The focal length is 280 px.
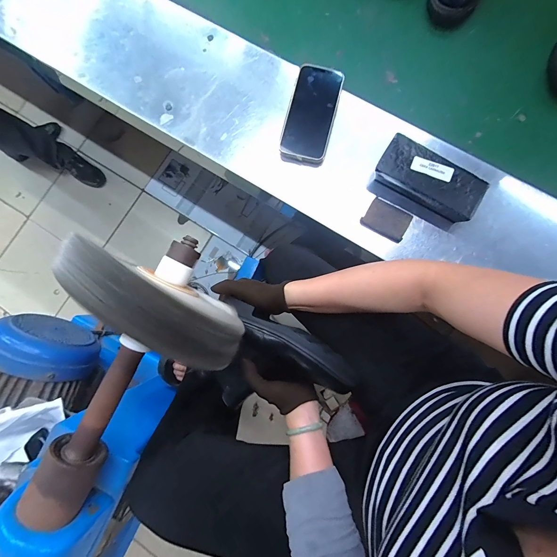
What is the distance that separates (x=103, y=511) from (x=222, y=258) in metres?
0.931

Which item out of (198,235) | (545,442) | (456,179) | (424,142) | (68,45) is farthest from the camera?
(198,235)

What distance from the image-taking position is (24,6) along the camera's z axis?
536mm

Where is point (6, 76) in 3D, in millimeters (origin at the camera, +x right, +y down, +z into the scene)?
(-1341, -999, 1371)

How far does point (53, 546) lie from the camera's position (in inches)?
13.11

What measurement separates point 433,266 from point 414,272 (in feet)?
0.073

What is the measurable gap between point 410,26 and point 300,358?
0.616m

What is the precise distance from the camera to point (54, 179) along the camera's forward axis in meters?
1.318

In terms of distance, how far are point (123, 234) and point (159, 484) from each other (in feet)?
3.569

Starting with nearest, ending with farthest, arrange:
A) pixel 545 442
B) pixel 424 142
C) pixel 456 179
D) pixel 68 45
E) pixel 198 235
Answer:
1. pixel 545 442
2. pixel 456 179
3. pixel 424 142
4. pixel 68 45
5. pixel 198 235

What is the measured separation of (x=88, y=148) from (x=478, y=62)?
154.1 cm

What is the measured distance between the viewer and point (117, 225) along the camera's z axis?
127.6 cm

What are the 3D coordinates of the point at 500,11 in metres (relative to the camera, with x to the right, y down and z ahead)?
(0.599, -0.720, 0.749)

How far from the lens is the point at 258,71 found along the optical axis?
1.643 feet

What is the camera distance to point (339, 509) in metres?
0.364

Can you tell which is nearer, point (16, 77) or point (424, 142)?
point (424, 142)

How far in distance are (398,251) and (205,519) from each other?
478mm

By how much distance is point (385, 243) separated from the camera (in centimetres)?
45.4

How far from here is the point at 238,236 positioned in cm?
123.5

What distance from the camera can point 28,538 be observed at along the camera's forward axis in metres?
0.325

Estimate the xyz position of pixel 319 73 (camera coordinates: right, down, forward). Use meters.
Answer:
(0.070, -0.348, 0.470)

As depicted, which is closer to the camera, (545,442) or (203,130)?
(545,442)

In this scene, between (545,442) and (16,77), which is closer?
(545,442)
